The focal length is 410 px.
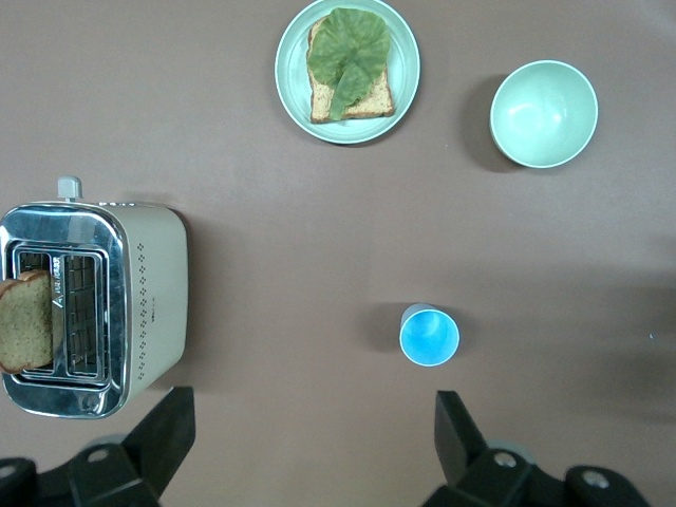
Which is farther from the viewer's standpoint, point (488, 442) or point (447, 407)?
point (488, 442)

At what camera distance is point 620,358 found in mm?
610

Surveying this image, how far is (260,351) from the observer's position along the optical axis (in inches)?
25.14

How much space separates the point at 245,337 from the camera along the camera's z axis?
637 mm

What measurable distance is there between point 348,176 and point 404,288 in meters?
0.19

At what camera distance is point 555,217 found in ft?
1.94

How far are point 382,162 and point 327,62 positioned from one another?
154 millimetres

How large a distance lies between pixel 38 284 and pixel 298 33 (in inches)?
17.97

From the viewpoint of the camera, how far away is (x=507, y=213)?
23.41 inches

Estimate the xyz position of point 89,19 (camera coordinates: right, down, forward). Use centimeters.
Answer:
(-36.8, -34.9, 59.3)

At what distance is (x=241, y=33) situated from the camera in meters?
0.58

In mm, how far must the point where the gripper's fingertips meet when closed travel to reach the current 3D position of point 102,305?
394

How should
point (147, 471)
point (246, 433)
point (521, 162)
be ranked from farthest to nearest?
1. point (246, 433)
2. point (521, 162)
3. point (147, 471)

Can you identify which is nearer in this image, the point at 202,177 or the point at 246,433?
the point at 202,177

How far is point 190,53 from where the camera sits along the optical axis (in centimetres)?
59.1

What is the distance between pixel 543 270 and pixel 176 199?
558mm

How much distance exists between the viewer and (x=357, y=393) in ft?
2.09

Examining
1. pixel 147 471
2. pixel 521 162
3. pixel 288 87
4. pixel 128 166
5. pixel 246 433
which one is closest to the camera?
pixel 147 471

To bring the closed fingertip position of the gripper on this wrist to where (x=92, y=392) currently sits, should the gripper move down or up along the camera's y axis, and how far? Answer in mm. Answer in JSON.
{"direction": "down", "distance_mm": 95}

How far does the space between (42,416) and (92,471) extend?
2.461 ft

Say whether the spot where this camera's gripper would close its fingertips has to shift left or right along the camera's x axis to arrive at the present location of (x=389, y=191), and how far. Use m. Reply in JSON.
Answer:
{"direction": "right", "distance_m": 0.080}

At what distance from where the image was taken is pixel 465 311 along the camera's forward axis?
614mm

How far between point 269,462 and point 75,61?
683 mm

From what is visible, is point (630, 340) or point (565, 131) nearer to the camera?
point (565, 131)

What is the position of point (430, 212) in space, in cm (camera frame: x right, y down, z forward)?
(13.0, -6.6, 60.0)

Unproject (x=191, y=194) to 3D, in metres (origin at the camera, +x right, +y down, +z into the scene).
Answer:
(-0.226, -0.095, 0.616)

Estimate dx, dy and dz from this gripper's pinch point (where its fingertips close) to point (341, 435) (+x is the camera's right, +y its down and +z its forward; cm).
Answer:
(1.1, 22.0, 48.4)
